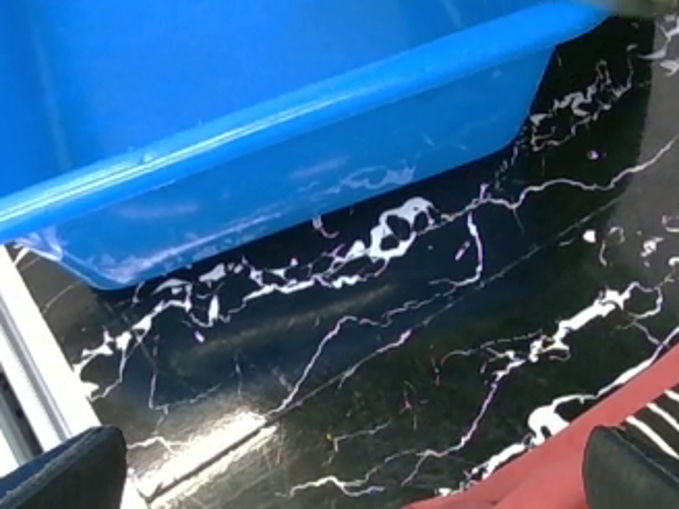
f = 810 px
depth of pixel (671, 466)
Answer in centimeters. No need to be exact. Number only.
12

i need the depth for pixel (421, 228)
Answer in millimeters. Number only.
428

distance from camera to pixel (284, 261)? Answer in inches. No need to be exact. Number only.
17

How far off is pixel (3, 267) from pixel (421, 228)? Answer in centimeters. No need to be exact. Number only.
23

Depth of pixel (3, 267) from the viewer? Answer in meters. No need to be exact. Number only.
0.45

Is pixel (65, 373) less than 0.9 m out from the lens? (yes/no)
yes

